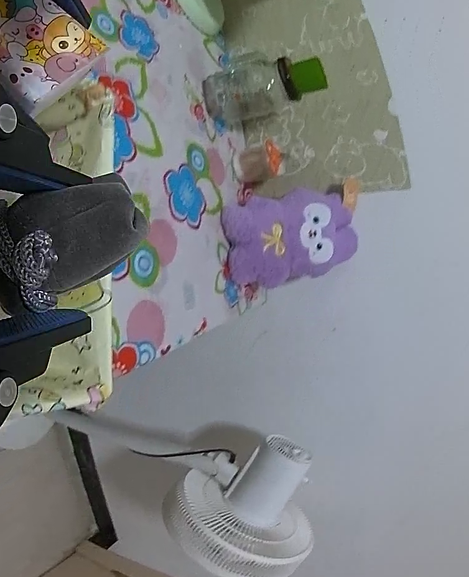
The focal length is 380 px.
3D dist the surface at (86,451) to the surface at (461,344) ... 107.4 cm
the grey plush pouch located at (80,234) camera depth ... 10.0 cm
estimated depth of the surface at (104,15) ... 34.1 cm
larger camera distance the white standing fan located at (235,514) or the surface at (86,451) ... The surface at (86,451)
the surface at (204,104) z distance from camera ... 53.5 cm
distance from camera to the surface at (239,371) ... 77.0 cm
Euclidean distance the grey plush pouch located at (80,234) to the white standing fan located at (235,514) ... 63.0 cm
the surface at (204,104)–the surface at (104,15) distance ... 22.1 cm
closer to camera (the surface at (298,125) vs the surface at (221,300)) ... The surface at (221,300)
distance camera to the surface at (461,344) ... 57.8 cm
